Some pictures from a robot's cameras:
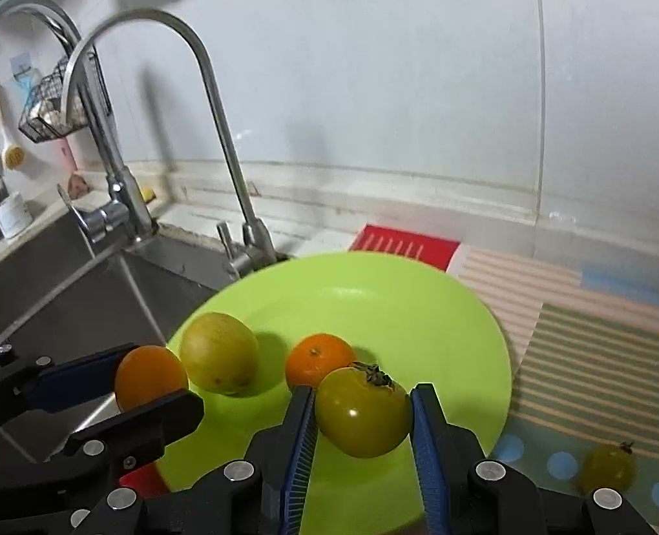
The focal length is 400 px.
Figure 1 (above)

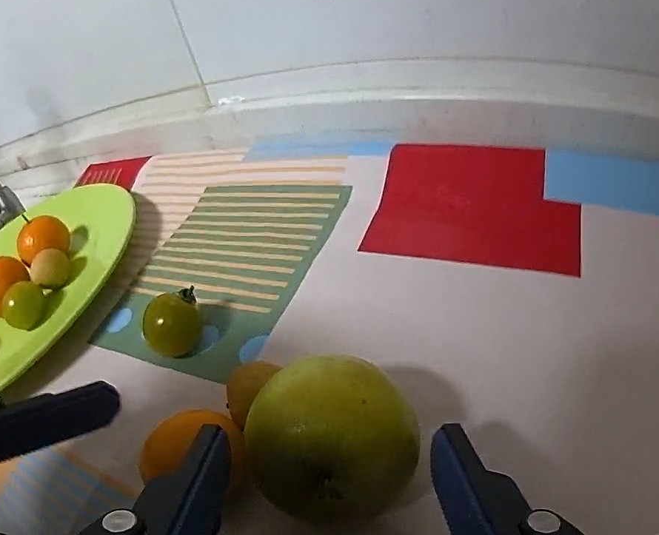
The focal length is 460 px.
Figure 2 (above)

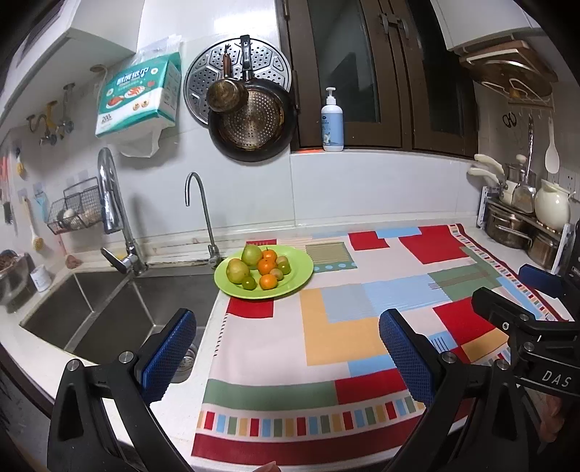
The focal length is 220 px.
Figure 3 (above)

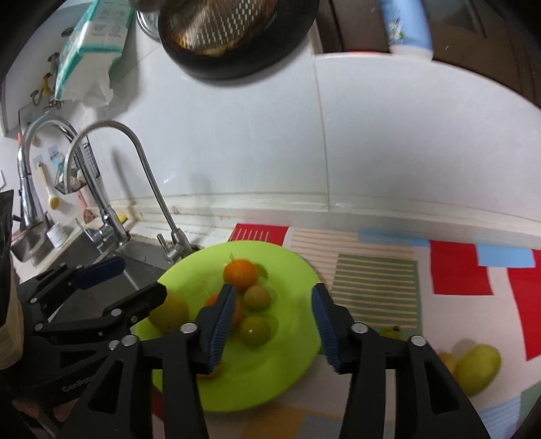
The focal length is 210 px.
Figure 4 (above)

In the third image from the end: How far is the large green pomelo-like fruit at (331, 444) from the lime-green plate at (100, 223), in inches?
roughly 10.0 inches
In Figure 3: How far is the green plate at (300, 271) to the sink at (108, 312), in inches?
I get 19.7 inches.
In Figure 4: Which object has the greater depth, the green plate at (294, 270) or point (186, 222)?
It would be point (186, 222).
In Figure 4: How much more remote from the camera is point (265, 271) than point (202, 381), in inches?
About 4.0 inches.
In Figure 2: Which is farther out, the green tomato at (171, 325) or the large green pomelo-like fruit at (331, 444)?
The green tomato is further.
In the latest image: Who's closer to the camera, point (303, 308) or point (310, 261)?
Point (303, 308) is nearer.
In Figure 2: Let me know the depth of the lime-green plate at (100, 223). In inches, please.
Estimated at 11.3 inches.
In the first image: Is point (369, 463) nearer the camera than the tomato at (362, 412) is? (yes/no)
No.
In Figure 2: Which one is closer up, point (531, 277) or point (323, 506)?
Closer: point (323, 506)
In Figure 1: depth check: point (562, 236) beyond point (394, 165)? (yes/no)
No.
